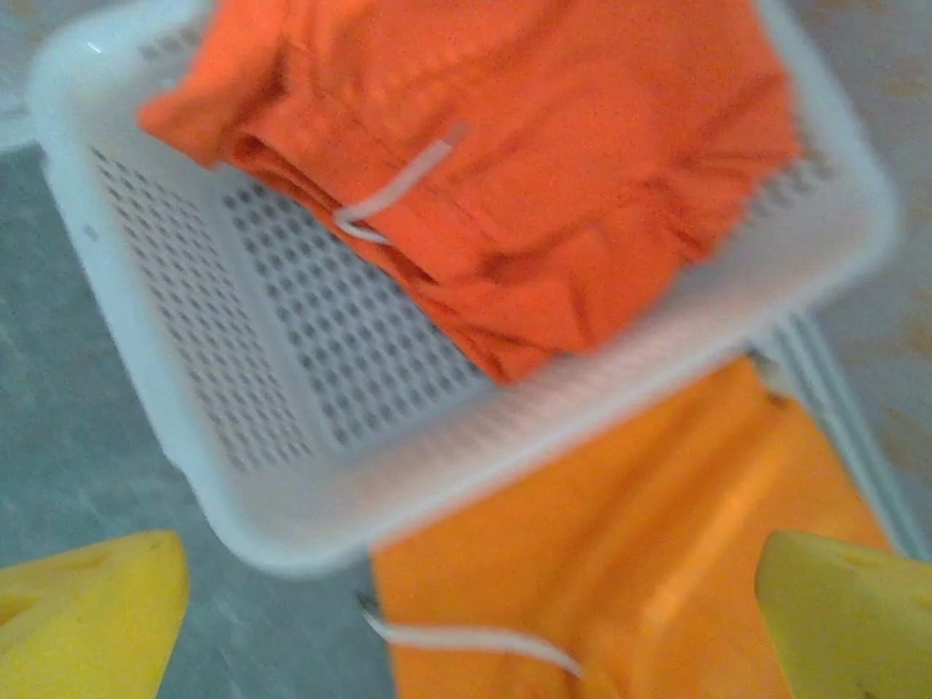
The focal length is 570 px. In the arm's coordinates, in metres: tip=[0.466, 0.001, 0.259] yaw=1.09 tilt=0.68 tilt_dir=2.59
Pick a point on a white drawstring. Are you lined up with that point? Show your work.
White drawstring: at (415, 637)
Going straight down, the gripper lands at: (453, 509)
Gap right in the picture: about -0.015 m
Gap up in the picture: about -0.066 m
Picture right, in the arm's axes = (cos(yaw), sin(yaw)) = (cos(1.09), sin(1.09)) = (0.462, 0.887)
Picture up, in the arm's axes = (-sin(yaw), cos(yaw)) = (-0.887, 0.462)
Move = gap right * picture right + gap up * picture up = -0.015 * (0.462, 0.887) + (-0.066) * (-0.887, 0.462) = (0.052, -0.044) m
Target = tip + move = (0.466, 0.001) + (0.052, -0.044) = (0.518, -0.043) m
Distance to move = sqrt(0.052^2 + (-0.044)^2) = 0.068 m
Lined up (within 0.02 m)? 0.068 >= 0.02, so no
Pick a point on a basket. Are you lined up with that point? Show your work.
Basket: at (328, 425)
Going straight down, the gripper lands at: (453, 509)
Gap right in the picture: about -0.068 m
Gap up in the picture: about 0.040 m
Picture right, in the arm's axes = (cos(yaw), sin(yaw)) = (cos(1.09), sin(1.09)) = (0.462, 0.887)
Picture up, in the arm's axes = (-sin(yaw), cos(yaw)) = (-0.887, 0.462)
Move = gap right * picture right + gap up * picture up = -0.068 * (0.462, 0.887) + 0.040 * (-0.887, 0.462) = (-0.067, -0.042) m
Target = tip + move = (0.466, 0.001) + (-0.067, -0.042) = (0.399, -0.041) m
Distance to move = sqrt((-0.067)^2 + (-0.042)^2) = 0.079 m
Lined up (within 0.02 m)? 0.079 >= 0.02, so no
